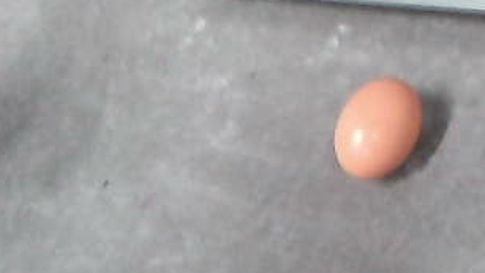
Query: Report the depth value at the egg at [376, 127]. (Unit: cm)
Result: 36.3 cm
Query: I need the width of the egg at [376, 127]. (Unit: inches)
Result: 1.8 in
